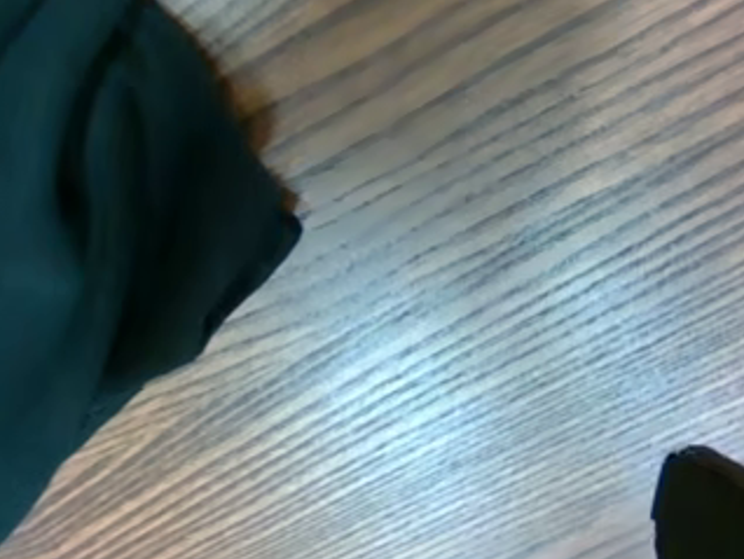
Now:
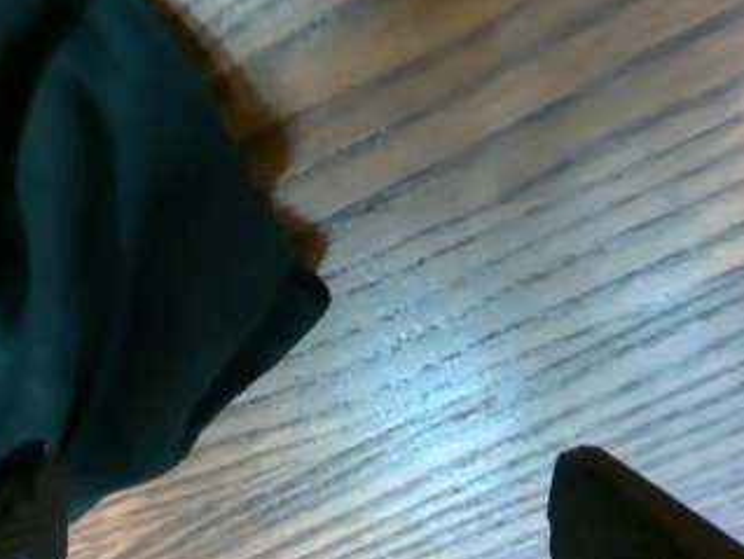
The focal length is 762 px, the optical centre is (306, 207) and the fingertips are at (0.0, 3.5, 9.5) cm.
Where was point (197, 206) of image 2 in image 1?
[209, 167]
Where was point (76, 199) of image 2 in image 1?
[125, 166]
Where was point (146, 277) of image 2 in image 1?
[173, 219]
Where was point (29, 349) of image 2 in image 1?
[92, 273]
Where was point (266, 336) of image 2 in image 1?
[257, 261]
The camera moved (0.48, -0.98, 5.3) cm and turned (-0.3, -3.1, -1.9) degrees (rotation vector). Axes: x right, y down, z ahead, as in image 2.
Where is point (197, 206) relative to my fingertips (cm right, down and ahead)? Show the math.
Match in image 1: (209, 167)
Lens distortion: small
Corrected for the turn = (209, 167) rotated by (0.3, 3.1, 1.9) degrees = (252, 161)
Shift in x = 252 - 197 = 55 px
Pixels from centre = 252 - 306 = -54 px
Depth = (focal length * move right - pixels from centre * move ahead) / shift = (762 * 0.48 - (-54) * 5.3) / 55 = (365.76 - (-286.2)) / 55 = 651.96 / 55 = 11.9 cm
Right of the camera = (x - centre x) * depth / focal length = (197 - 306) * 11.9 / 762 = -1.7 cm
Down from the camera = (y - centre y) * depth / focal length = (206 - 207) * 11.9 / 762 = 0.0 cm
From the fingertips = (right, down, depth) - fingertips = (-1.7, 0.0, 11.9) - (0.0, 3.5, 9.5) = (-1.7, -3.5, 2.4) cm
Would the fingertips close on that exact spot? no
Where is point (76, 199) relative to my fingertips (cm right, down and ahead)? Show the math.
Match in image 1: (125, 166)
Lens distortion: small
Corrected for the turn = (125, 166) rotated by (0.3, 3.1, 1.9) degrees = (169, 157)
Shift in x = 169 - 76 = 93 px
Pixels from centre = 169 - 306 = -137 px
Depth = (focal length * move right - pixels from centre * move ahead) / shift = (762 * 0.48 - (-137) * 5.3) / 93 = (365.76 - (-726.1)) / 93 = 1091.86 / 93 = 11.7 cm
Right of the camera = (x - centre x) * depth / focal length = (76 - 306) * 11.7 / 762 = -3.5 cm
Down from the camera = (y - centre y) * depth / focal length = (199 - 207) * 11.7 / 762 = -0.1 cm
From the fingertips = (right, down, depth) - fingertips = (-3.5, -0.1, 11.7) - (0.0, 3.5, 9.5) = (-3.5, -3.6, 2.2) cm
Would the fingertips close on that exact spot? no
